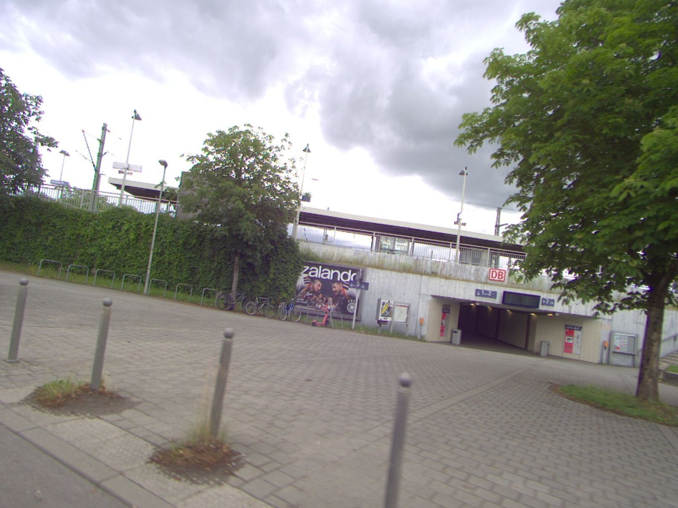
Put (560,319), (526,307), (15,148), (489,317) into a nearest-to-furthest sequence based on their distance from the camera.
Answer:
(15,148) → (526,307) → (560,319) → (489,317)

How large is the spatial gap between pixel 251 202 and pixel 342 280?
23.4ft

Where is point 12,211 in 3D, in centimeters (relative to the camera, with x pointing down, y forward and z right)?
(-218, 2228, -1736)

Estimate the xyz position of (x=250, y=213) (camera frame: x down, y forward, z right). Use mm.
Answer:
(-1731, 18906, -3991)

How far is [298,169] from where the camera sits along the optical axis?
886 inches

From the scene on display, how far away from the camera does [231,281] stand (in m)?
22.6

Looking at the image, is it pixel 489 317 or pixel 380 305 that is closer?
pixel 380 305

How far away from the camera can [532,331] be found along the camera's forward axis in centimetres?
2657

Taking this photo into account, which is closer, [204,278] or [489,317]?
[204,278]

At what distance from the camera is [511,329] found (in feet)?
96.3

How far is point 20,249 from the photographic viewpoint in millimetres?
22122

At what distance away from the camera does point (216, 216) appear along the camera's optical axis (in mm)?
19069

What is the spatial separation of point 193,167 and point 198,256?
516cm

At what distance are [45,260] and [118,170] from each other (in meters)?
6.94

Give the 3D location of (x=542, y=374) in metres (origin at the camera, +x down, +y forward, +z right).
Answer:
(3.62, 12.89, 6.32)

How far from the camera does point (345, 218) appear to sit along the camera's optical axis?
37.1 metres

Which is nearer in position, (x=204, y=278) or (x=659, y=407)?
(x=659, y=407)

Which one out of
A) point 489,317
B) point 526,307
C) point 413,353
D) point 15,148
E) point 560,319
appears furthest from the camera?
point 489,317

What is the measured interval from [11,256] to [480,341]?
1129 inches

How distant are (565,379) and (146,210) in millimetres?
21274

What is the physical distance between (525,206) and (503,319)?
21.8 m

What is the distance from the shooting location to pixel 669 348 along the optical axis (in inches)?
945

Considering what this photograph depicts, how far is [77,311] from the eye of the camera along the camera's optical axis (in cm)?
930
